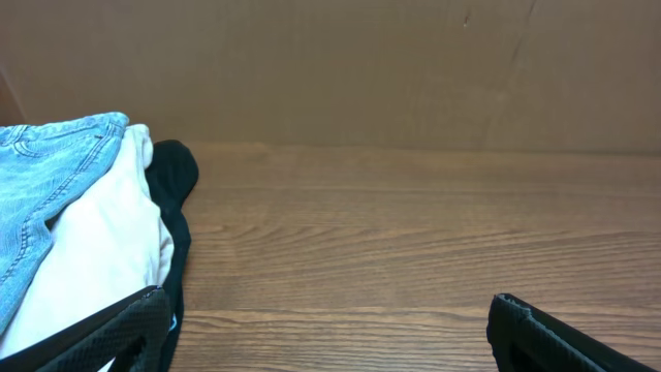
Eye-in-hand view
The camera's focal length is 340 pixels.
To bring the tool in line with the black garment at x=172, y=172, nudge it left.
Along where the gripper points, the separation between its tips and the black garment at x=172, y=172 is 14 inches.
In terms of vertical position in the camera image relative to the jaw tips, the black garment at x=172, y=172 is further up.
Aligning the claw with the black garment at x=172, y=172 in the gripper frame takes 9 inches left and 4 inches down.
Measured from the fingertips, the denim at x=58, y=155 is 17 inches away.
